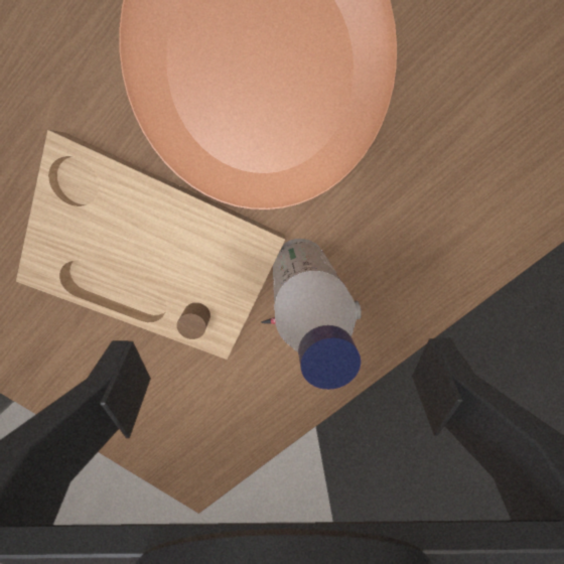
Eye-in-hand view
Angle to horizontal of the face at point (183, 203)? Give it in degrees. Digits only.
0
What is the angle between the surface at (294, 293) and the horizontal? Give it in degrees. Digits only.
69
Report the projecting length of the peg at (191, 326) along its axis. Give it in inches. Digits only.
1.0
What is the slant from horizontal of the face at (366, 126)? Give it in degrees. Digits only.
26
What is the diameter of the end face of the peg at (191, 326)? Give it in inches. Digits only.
1.0
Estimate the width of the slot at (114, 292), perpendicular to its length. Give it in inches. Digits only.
1.4
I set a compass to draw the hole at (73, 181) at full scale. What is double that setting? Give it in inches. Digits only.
1.5
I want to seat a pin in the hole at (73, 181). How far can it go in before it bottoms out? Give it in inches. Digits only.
0.4
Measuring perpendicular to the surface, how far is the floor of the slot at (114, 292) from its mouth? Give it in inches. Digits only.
0.6
